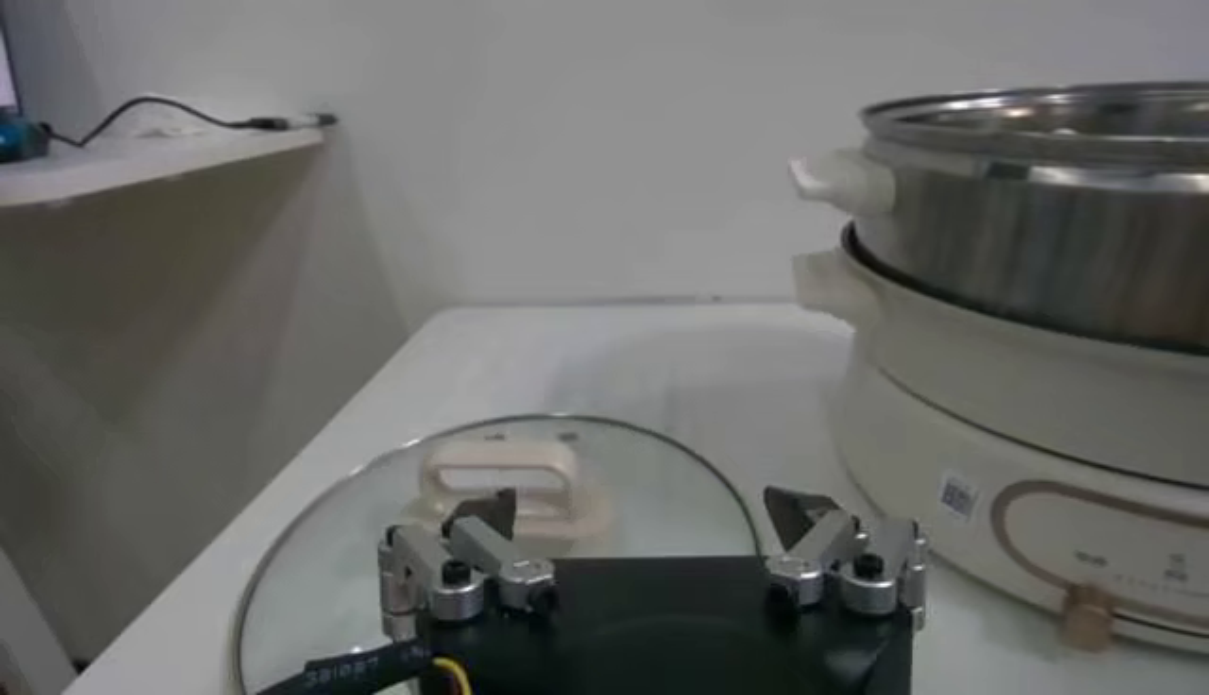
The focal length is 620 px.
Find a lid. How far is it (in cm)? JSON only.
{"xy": [308, 616], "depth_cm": 32.5}
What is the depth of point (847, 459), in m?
0.40
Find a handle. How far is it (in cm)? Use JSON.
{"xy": [841, 180], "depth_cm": 31.1}
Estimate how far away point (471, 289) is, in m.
0.72
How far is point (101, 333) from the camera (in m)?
0.79
